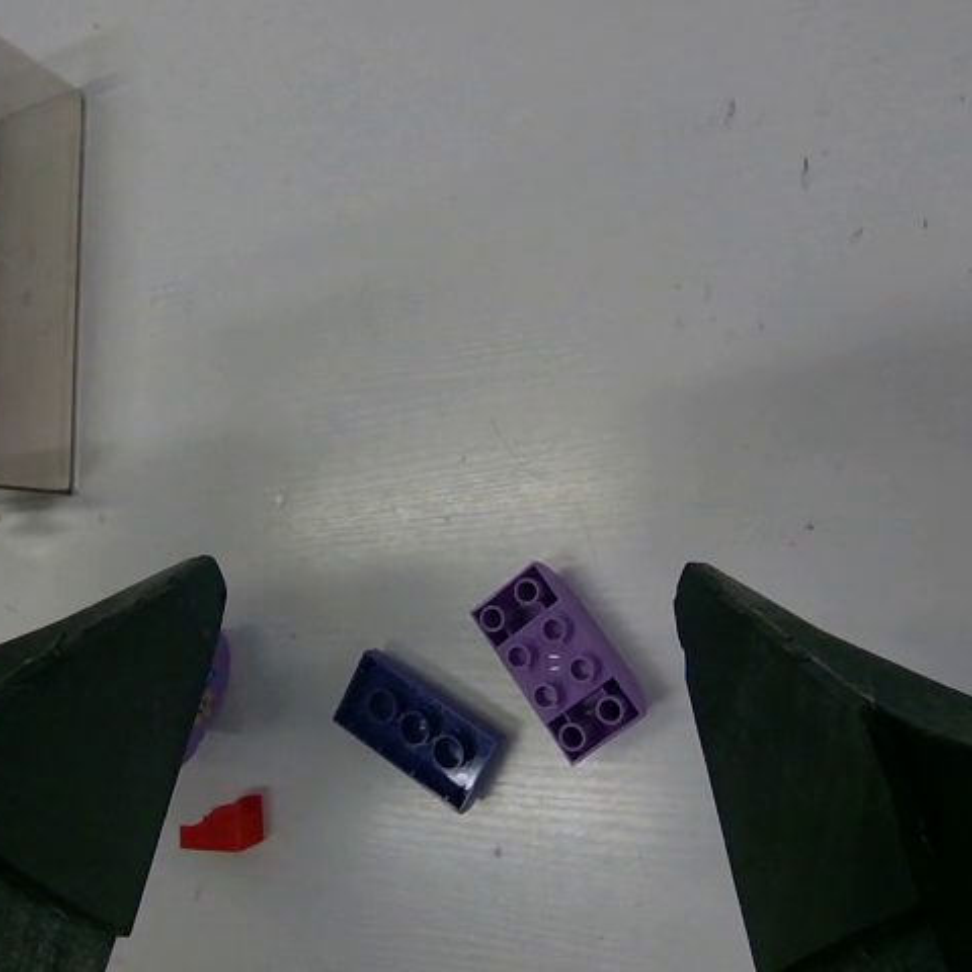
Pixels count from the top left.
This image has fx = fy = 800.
To get the purple brick at (x=549, y=642) sliding toward the small red lego at (x=229, y=829), which side of it do I hit, left or right, camera view?

right

Scanning the photo from its right edge to its left, does the centre come after or before the small red lego at (x=229, y=829)?

before

